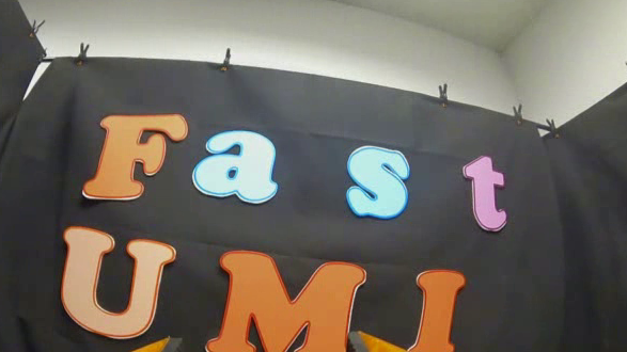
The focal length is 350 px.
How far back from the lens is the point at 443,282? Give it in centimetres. Roughly 78.7 cm.
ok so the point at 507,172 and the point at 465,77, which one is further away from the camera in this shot The point at 465,77.
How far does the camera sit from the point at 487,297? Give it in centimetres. Roughly 77.1 cm.
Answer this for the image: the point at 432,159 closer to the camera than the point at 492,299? No.
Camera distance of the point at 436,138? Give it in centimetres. Roughly 102.9 cm.
